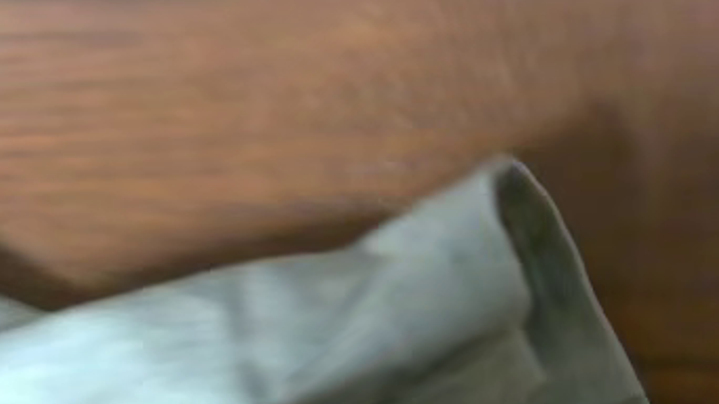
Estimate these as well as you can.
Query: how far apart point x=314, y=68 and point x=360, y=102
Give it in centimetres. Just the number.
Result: 1.4
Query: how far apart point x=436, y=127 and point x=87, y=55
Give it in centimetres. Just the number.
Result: 9.9
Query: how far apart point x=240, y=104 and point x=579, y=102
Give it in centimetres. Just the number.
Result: 7.2
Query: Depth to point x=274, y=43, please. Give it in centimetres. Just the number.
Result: 15.7
